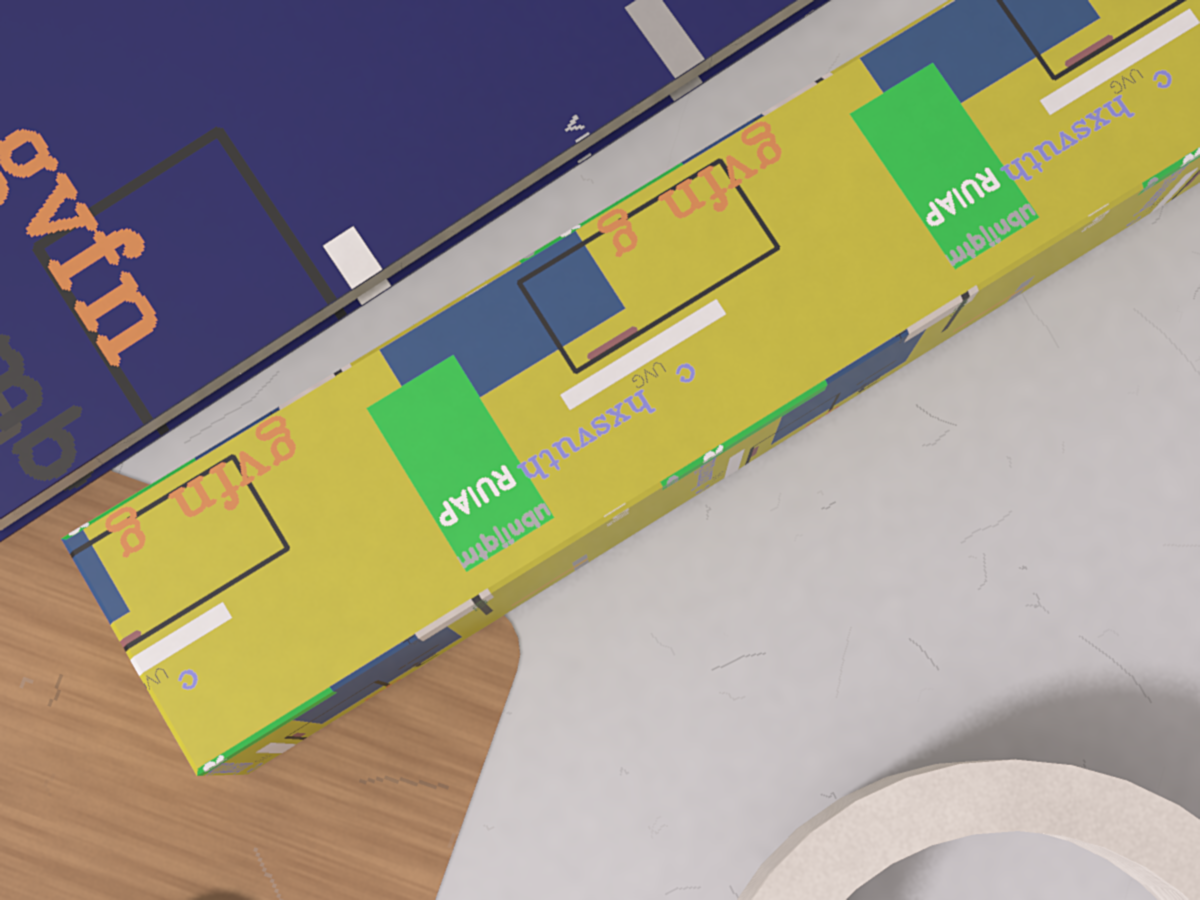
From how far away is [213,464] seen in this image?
0.279 m

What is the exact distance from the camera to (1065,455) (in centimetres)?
31.4

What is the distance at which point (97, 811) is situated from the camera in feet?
1.009

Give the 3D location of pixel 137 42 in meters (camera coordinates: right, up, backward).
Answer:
(-0.079, 0.070, -0.317)

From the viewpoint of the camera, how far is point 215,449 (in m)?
0.280

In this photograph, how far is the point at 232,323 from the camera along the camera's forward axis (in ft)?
1.012

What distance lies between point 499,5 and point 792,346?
84mm

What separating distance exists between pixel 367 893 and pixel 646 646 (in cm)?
6.1

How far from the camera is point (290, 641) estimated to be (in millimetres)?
275

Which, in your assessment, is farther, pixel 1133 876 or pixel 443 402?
pixel 1133 876

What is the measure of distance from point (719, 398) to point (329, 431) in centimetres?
5.9

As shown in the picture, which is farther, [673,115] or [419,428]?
[673,115]

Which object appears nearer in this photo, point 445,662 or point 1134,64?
point 1134,64

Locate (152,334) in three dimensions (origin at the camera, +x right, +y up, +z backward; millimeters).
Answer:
(-74, 19, -309)

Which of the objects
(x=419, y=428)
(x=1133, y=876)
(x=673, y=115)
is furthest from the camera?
(x=673, y=115)

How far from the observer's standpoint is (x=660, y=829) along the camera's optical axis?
30.5cm

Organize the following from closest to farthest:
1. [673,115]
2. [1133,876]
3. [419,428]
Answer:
[419,428] < [1133,876] < [673,115]

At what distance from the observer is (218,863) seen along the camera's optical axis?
0.306 meters

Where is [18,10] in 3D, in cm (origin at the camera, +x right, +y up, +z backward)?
(-10.0, 7.5, -31.9)

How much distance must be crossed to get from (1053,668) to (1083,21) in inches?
4.12

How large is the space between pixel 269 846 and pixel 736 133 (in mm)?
138

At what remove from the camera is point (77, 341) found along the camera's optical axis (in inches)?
12.15

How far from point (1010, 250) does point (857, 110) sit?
3.2 centimetres
